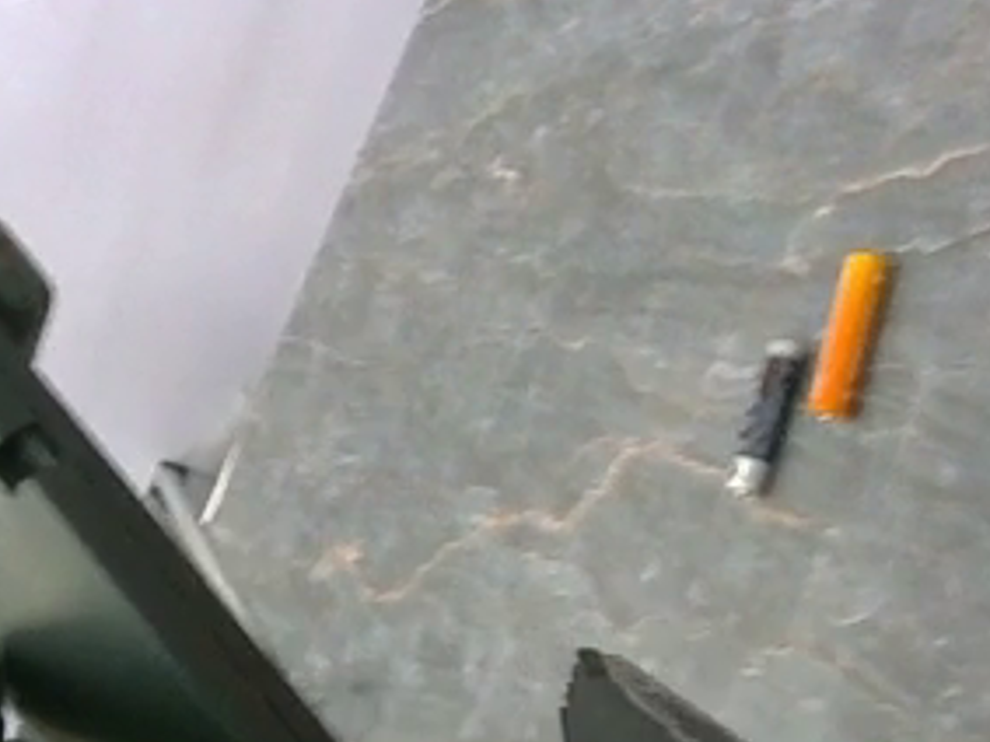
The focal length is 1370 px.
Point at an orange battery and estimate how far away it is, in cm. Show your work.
Pixel: (844, 355)
Edge pixels: (826, 418), (872, 252)
Span in the image = √((872 − 826)² + (418 − 252)²) = 172 px
Real span ≈ 4.4 cm
Depth = focal length × real span / span in the image = 1370 × 4.4 / 172 = 35.0 cm
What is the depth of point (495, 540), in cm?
47.8
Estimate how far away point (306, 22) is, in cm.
66.6
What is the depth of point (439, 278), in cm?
55.6
